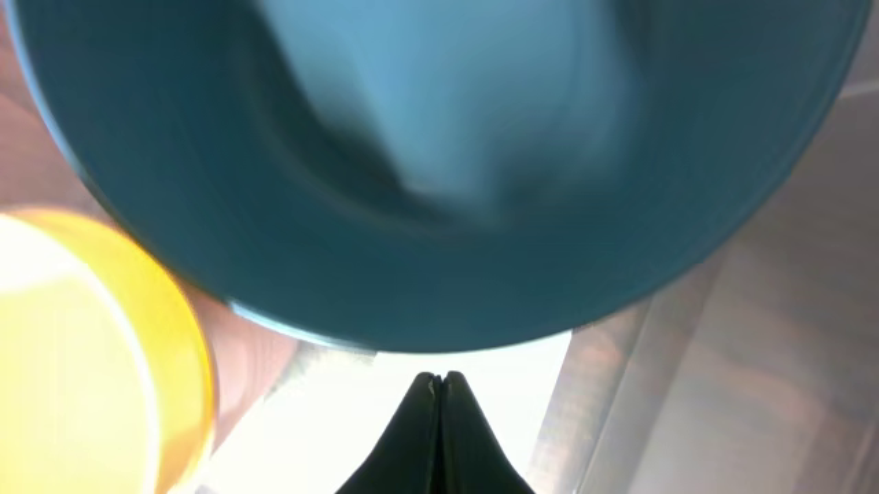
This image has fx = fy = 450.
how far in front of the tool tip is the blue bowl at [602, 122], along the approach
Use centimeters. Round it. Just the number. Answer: 7
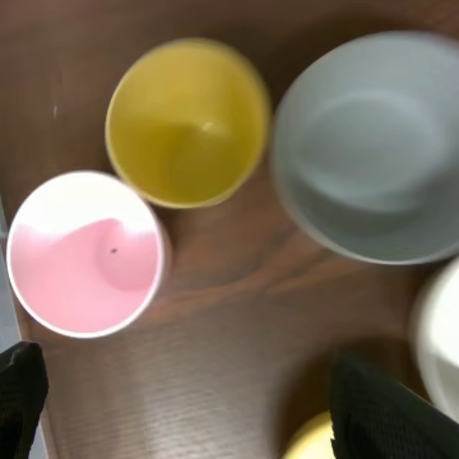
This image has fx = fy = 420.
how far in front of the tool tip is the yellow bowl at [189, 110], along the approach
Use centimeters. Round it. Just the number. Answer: 18
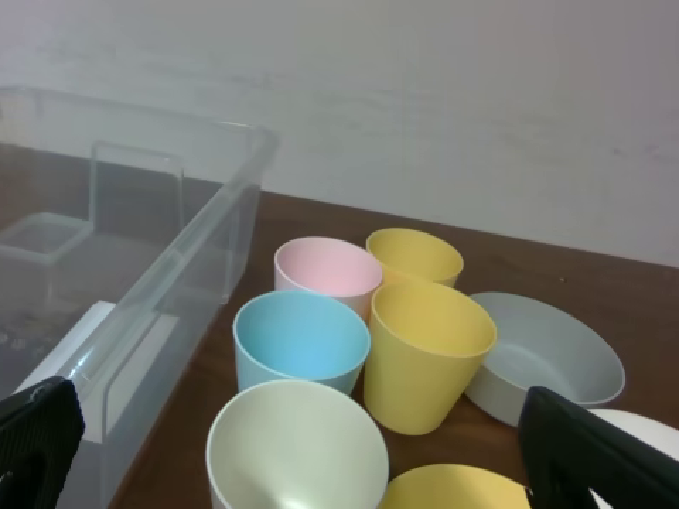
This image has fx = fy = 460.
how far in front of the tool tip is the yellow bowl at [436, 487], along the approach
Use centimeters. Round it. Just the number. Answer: 9
